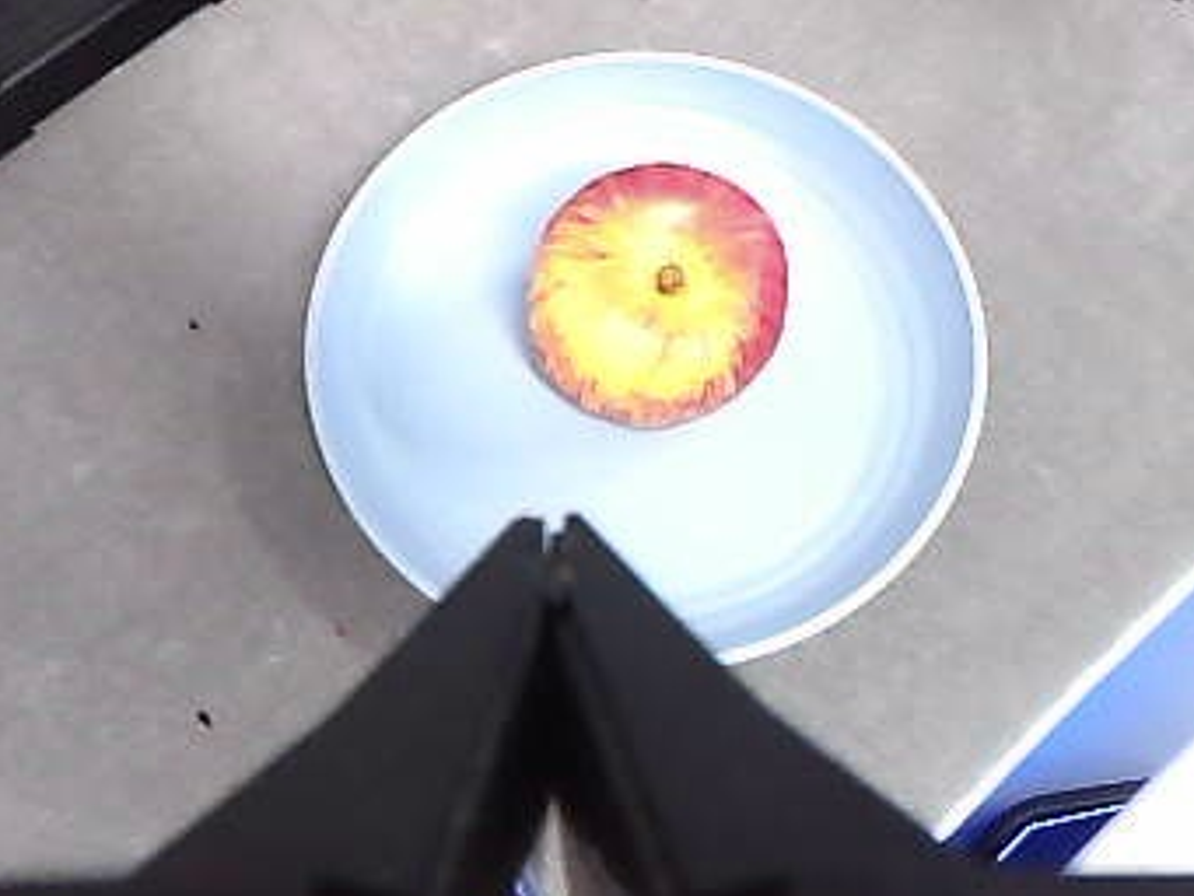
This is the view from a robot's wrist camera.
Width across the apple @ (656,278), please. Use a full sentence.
The physical width of the apple @ (656,278) comes out to 7.6 cm.

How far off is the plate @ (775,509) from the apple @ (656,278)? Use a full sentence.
The apple @ (656,278) and the plate @ (775,509) are 7.6 cm apart.

